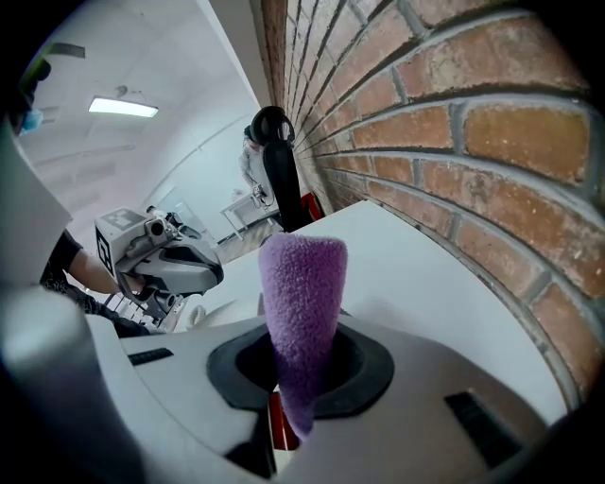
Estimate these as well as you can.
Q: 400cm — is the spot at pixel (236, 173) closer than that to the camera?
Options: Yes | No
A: Yes
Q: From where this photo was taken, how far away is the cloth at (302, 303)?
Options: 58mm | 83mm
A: 58mm
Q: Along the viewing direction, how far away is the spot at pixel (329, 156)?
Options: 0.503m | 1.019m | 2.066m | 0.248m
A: 0.503m
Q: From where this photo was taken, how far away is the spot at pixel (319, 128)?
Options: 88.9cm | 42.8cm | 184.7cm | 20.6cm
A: 42.8cm
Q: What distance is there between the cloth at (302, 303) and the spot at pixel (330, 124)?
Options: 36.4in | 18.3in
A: 18.3in
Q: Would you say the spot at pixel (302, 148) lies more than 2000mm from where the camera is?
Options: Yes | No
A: No
